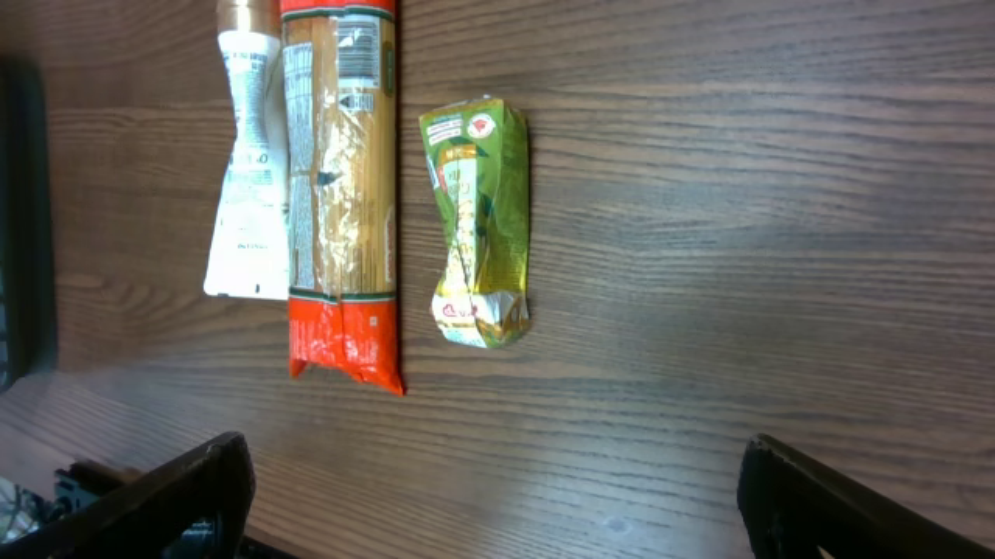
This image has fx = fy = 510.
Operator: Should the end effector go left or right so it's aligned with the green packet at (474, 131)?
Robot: left
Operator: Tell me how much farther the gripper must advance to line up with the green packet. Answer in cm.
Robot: 20.9 cm
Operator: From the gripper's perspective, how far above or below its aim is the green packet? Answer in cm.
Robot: up by 3.0 cm
